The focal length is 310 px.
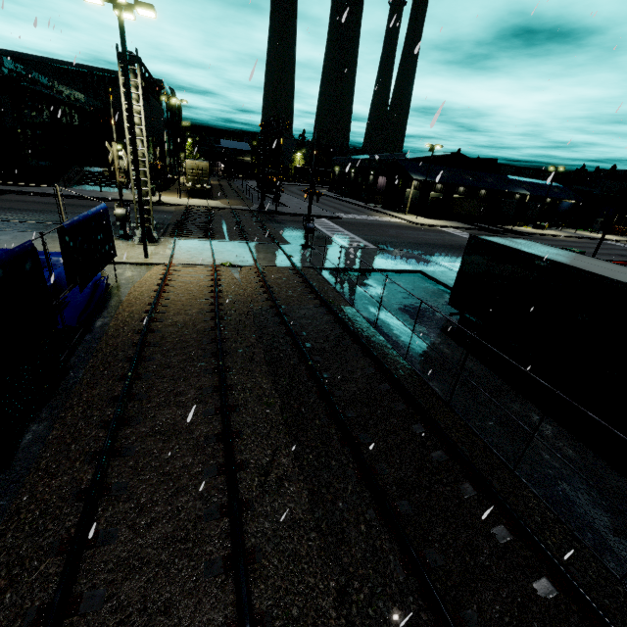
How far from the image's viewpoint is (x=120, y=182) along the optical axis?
1755cm

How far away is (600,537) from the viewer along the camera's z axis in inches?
217

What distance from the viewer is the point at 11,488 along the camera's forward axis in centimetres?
507

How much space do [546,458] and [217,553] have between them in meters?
7.35

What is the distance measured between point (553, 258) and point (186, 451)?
10.9 m

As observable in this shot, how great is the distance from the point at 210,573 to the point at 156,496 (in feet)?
5.06

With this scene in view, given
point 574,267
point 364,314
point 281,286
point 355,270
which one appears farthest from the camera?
point 355,270

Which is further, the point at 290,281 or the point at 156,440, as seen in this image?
the point at 290,281

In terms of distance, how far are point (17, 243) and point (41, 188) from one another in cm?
2214

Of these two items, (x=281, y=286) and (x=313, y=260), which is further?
(x=313, y=260)

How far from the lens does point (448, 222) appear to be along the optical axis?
47.3 metres

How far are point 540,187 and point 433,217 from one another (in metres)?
31.0

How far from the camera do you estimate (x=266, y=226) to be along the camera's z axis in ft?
92.1

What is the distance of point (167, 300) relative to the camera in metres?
11.7

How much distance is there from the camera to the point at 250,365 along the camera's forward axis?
340 inches

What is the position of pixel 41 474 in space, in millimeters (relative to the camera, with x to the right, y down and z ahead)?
(-4553, 2699, 5250)

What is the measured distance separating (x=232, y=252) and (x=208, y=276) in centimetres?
448

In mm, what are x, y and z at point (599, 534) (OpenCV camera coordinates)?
(5064, 3917, 5559)

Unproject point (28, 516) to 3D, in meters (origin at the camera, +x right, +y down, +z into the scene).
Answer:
(-4.21, 3.01, 4.64)

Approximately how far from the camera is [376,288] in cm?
1720

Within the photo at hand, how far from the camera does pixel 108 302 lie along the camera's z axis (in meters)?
11.3

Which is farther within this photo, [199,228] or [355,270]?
[199,228]

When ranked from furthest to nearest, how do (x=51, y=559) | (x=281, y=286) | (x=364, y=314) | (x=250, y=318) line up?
1. (x=281, y=286)
2. (x=364, y=314)
3. (x=250, y=318)
4. (x=51, y=559)
